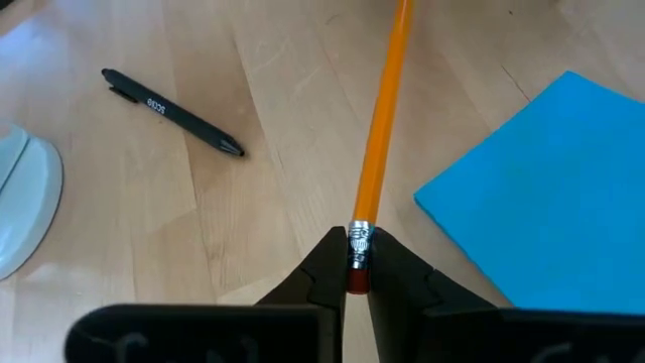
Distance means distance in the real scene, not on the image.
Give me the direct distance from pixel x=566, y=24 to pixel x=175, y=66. 21.4 cm.
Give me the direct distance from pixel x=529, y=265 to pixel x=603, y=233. 2.4 cm.
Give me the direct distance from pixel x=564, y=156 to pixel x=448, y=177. 3.9 cm.
